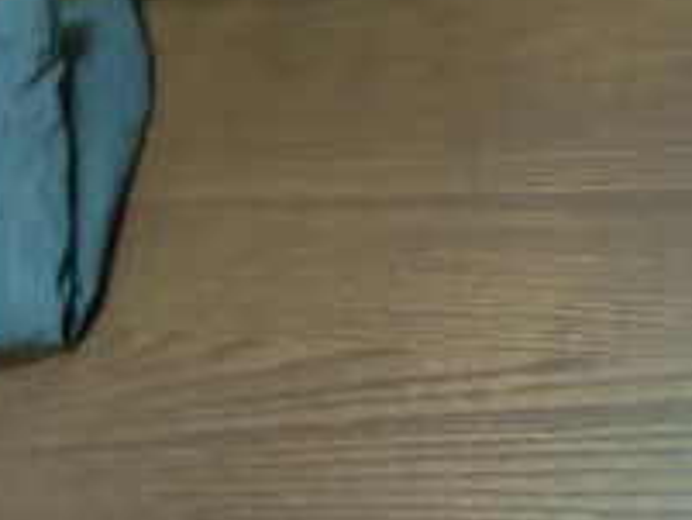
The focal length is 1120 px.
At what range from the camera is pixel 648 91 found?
1.919ft

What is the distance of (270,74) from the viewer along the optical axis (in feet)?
2.370

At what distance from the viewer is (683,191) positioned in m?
0.544

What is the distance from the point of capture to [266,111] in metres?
0.706

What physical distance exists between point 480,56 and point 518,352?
199mm

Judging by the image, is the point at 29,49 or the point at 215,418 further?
the point at 29,49

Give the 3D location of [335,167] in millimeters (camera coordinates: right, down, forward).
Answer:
(-3, -53, 656)

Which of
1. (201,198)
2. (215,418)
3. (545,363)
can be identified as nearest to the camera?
(545,363)

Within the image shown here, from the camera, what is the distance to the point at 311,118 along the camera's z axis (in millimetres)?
686

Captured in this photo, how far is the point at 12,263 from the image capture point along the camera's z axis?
0.654 metres

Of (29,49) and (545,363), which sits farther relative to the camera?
(29,49)

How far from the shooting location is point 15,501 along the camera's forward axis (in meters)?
0.629

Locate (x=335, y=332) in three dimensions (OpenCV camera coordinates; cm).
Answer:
(-0.3, 3.9, 59.4)

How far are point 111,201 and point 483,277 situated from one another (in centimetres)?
25.1

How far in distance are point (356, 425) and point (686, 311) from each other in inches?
6.75

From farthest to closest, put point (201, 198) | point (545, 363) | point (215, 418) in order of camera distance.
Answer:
point (201, 198) → point (215, 418) → point (545, 363)

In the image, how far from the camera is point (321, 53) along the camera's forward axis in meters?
0.711

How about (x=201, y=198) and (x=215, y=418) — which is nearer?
(x=215, y=418)

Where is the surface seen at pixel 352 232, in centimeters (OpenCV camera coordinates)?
(0.6, -1.5, 62.3)

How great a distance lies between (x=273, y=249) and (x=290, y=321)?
0.171 ft

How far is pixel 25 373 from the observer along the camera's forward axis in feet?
2.223

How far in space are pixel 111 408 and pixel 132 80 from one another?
23.1 cm

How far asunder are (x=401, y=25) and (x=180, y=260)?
19.5 cm
